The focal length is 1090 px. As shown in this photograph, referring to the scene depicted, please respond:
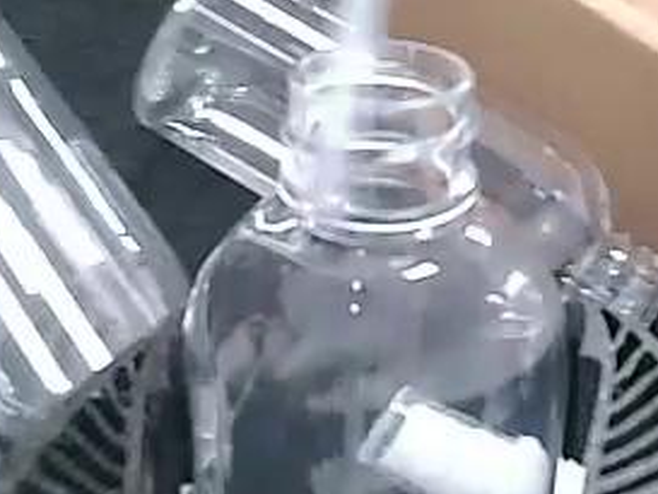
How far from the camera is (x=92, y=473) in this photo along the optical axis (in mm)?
108

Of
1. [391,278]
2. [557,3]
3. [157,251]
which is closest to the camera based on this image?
[391,278]

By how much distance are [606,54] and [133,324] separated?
0.112m

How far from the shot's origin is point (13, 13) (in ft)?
0.812

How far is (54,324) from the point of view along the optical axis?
188 mm

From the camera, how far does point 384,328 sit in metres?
0.111

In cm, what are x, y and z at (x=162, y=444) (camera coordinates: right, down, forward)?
(-1.8, 2.1, 11.8)

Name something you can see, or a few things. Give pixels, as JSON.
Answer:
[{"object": "clear bottle", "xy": [377, 432]}]

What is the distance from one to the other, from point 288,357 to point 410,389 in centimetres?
1.3

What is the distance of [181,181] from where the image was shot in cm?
23.2

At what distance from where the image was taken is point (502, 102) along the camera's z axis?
0.246 metres

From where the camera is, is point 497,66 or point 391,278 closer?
point 391,278

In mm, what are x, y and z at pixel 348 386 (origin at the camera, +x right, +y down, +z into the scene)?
(2, 14, 112)

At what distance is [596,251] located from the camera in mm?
230

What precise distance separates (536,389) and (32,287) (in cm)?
10.6

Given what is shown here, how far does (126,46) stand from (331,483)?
0.524ft

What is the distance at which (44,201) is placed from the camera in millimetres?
200

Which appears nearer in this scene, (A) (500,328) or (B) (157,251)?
(A) (500,328)
